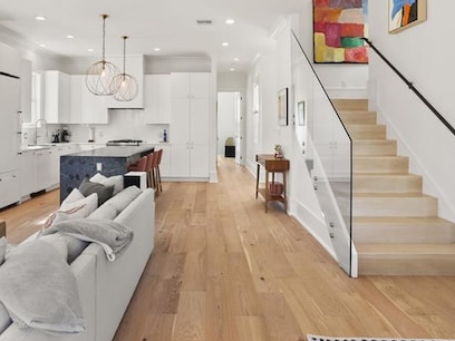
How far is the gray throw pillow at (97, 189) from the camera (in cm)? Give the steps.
Endpoints: (84, 180), (109, 198)
Actual size ≈ 28.0 cm
Size in pixels = sqrt((109 - 84)^2 + (198 - 180)^2) = 31 px
Focal length ≈ 350 px
Depth = focal length * actual size / size in pixels = 350 * 28.0 / 31 = 316.1 cm
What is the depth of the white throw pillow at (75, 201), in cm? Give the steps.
Endpoints: (59, 206), (97, 206)
Actual size ≈ 28.8 cm
Size in pixels = 97 - 59 = 38 px
Depth = focal length * actual size / size in pixels = 350 * 28.8 / 38 = 265.3 cm
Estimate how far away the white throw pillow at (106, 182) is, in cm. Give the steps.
Endpoints: (89, 180), (123, 184)
Actual size ≈ 35.3 cm
Size in pixels = sqrt((123 - 89)^2 + (184 - 180)^2) = 34 px
Depth = focal length * actual size / size in pixels = 350 * 35.3 / 34 = 363.4 cm
